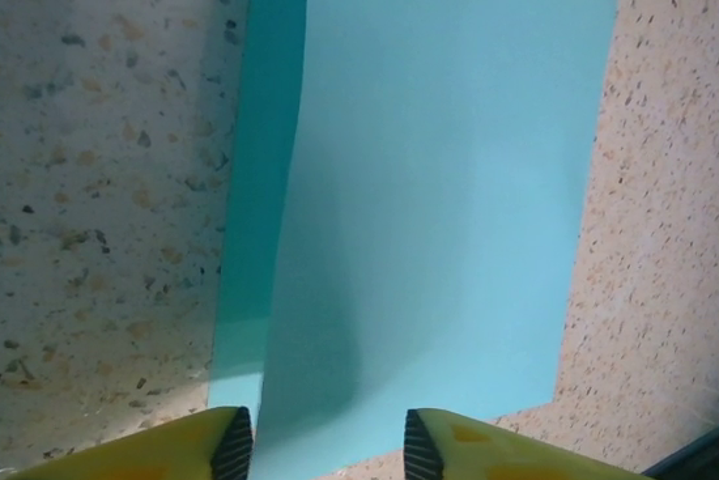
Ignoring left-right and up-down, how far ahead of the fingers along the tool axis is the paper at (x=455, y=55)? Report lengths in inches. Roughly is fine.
2 inches.
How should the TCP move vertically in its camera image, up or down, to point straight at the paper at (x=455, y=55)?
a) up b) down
a
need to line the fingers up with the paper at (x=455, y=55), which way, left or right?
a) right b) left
a
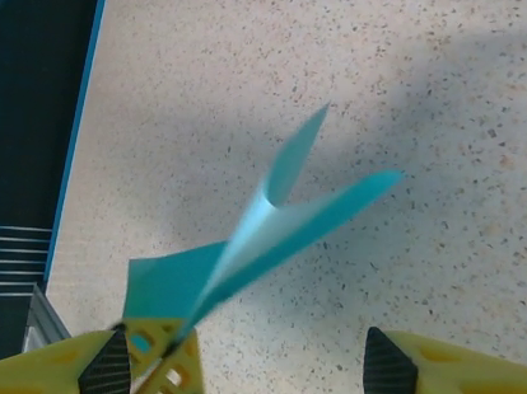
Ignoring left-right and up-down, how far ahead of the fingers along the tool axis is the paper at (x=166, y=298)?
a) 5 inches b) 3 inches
a
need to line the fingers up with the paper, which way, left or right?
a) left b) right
a
